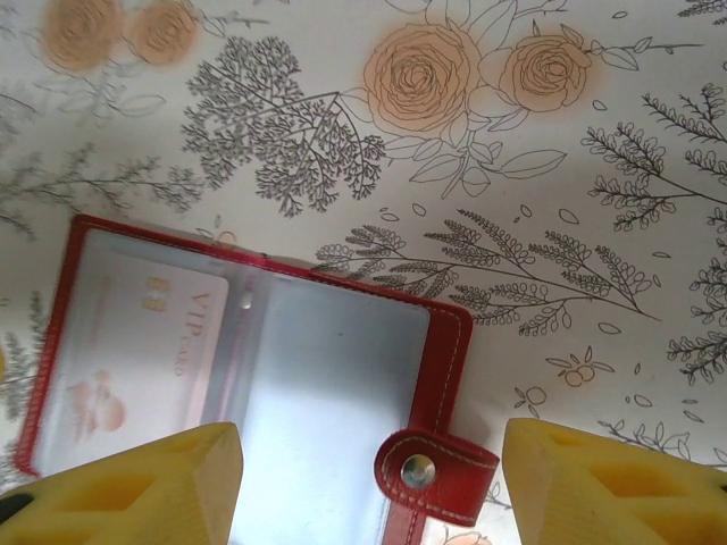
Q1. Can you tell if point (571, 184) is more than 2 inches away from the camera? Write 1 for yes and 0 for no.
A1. 1

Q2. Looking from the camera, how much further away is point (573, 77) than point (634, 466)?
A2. 2.8 inches

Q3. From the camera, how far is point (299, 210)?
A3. 6.3 inches

